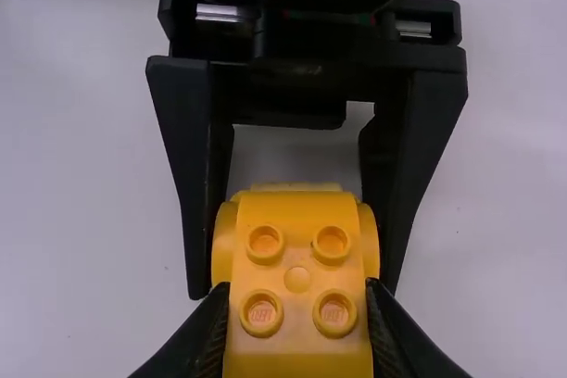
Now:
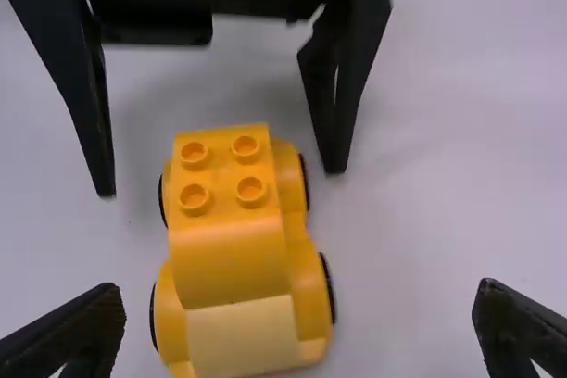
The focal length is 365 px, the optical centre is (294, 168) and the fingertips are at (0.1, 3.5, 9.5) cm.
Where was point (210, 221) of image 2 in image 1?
[280, 347]
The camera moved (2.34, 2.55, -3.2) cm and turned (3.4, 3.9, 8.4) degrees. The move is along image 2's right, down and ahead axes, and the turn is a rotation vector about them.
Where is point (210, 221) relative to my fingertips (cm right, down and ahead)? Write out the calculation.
Match in image 1: (280, 347)
Lens distortion: small
Corrected for the turn = (280, 347) rotated by (-3.4, -3.9, -8.4) degrees = (283, 377)
Disparity in y = 377 - 221 = 156 px
Pixels from centre = 377 - 168 = 209 px
Depth = (focal length * move down - pixels from centre * move ahead) / disparity = (365 * 2.55 - 209 * (-3.2)) / 156 = (930.75 - (-668.8)) / 156 = 1599.55 / 156 = 10.3 cm
Right of the camera = (x - centre x) * depth / focal length = (210 - 294) * 10.3 / 365 = -2.4 cm
Down from the camera = (y - centre y) * depth / focal length = (221 - 168) * 10.3 / 365 = 1.5 cm
Offset = (right, down, depth) - fingertips = (-2.4, 1.5, 10.3) - (0.1, 3.5, 9.5) = (-2.5, -2.0, 0.8) cm
Is that point where the fingertips would close? no
